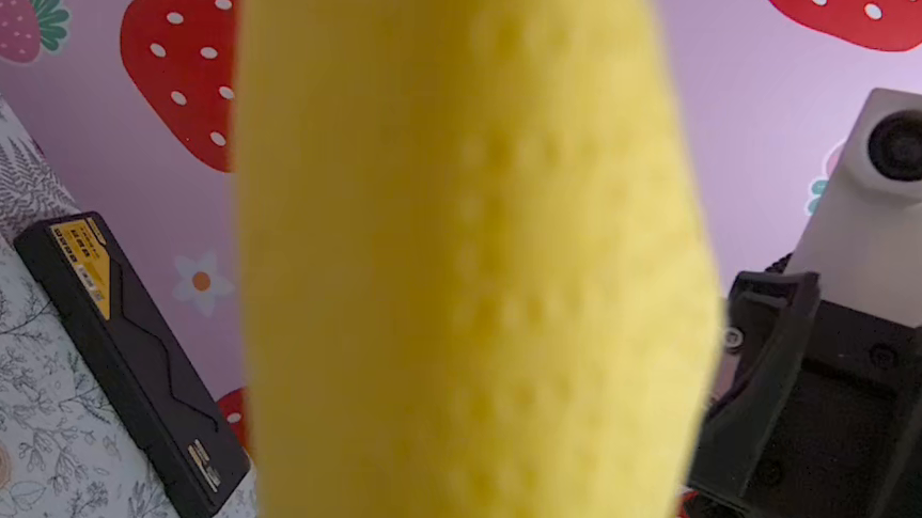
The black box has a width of 72 millimeters.
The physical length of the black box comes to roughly 243 millimeters.
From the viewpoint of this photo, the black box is 555 millimeters away.
